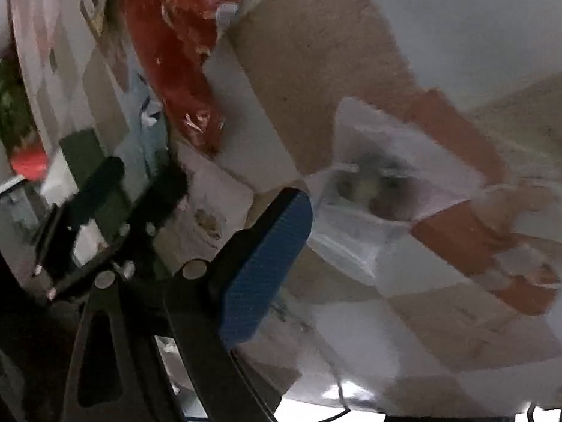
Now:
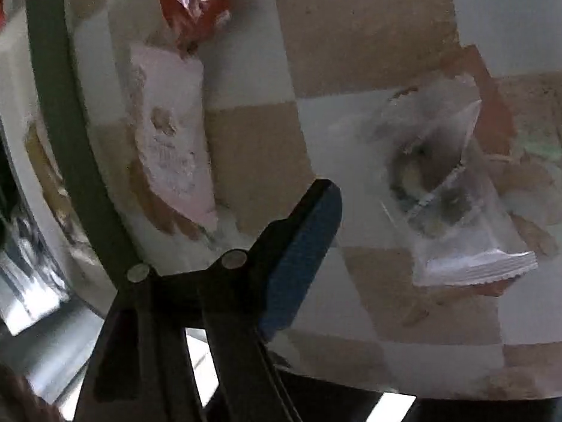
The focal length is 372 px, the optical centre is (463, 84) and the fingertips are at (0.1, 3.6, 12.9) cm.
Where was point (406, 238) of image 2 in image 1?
[438, 279]
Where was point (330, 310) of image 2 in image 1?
[398, 354]
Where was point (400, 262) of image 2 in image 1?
[442, 301]
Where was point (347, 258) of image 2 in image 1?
[395, 306]
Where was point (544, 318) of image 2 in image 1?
out of view
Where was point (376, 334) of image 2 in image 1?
[446, 368]
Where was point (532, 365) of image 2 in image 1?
out of view
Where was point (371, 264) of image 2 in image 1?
[417, 307]
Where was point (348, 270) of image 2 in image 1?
[399, 316]
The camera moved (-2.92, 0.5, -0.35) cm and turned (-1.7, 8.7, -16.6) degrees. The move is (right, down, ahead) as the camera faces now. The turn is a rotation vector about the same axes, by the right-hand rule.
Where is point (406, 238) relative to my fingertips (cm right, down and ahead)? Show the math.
Same point in image 1: (438, 279)
Lens distortion: large, but it mostly cancels out here
Corrected for the turn = (438, 279) rotated by (1.7, -8.7, 16.6) degrees = (327, 248)
Disparity in x = 327 - 406 = -79 px
Pixels from centre = 327 - 463 = -136 px
Depth = (focal length * move right - pixels from centre * move ahead) / disparity = (372 * (-2.92) - (-136) * (-0.35)) / (-79) = (-1086.24 - 47.6) / (-79) = -1133.84 / (-79) = 14.4 cm
Right of the camera ~ -2.4 cm
Down from the camera ~ 6.4 cm
Offset = (right, down, depth) - fingertips = (-2.4, 6.4, 14.4) - (0.1, 3.6, 12.9) = (-2.5, 2.8, 1.5) cm
Would closing now pinch that exact spot? no
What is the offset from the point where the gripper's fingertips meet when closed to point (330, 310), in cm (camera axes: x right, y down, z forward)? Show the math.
Same point in image 1: (398, 354)
Lens distortion: too large to triangulate
Depth by eye ~ 15.6 cm
Right of the camera ~ -6.8 cm
Down from the camera ~ 11.6 cm
Offset = (right, down, depth) - fingertips = (-6.8, 11.6, 15.6) - (0.1, 3.6, 12.9) = (-6.9, 8.0, 2.7) cm
Would closing now pinch that exact spot? no
